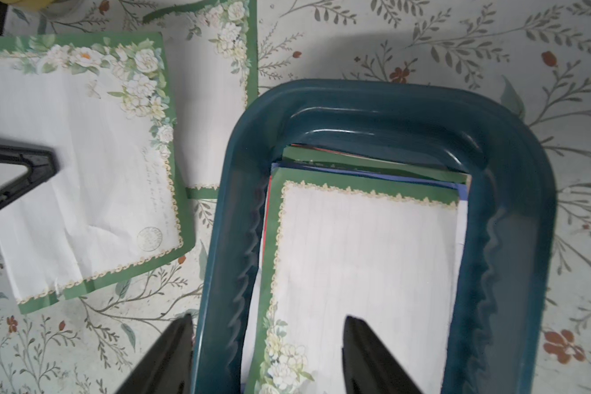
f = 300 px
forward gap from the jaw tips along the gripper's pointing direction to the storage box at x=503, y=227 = 7 cm.
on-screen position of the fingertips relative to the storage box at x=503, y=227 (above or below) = Below.
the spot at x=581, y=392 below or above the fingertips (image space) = Below.
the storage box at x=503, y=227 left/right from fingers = Right: 12 cm.
